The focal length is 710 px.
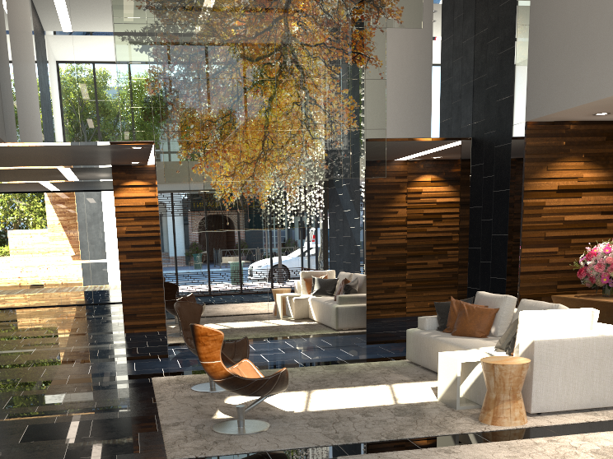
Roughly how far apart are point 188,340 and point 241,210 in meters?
2.05

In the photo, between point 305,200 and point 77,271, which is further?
point 77,271

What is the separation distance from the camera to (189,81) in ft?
28.3

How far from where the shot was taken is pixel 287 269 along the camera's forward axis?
982 centimetres

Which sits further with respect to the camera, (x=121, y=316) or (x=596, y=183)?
(x=121, y=316)

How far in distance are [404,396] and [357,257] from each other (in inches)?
139

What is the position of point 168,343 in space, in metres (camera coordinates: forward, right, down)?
(9.41, -1.85, 1.50)

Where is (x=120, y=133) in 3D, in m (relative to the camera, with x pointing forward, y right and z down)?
(9.32, -2.34, -1.18)

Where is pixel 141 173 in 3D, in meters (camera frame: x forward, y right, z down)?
(12.23, -2.76, -0.91)

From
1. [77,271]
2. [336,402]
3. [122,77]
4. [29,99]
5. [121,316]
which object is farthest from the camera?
[77,271]

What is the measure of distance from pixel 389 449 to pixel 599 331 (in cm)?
228

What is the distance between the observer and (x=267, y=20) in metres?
8.86

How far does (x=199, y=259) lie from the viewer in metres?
9.53

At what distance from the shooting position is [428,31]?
1033 centimetres

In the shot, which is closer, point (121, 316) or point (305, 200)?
point (305, 200)

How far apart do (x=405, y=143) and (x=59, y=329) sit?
6.99m

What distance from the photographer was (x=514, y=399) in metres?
5.69

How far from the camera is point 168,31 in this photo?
28.1ft

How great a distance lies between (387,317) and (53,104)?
22.7 ft

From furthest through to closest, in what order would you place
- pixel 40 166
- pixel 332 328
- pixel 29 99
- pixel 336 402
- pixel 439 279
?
1. pixel 439 279
2. pixel 40 166
3. pixel 332 328
4. pixel 29 99
5. pixel 336 402

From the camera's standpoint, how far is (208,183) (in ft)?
28.4

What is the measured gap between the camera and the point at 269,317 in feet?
32.0

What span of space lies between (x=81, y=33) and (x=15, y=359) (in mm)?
4330
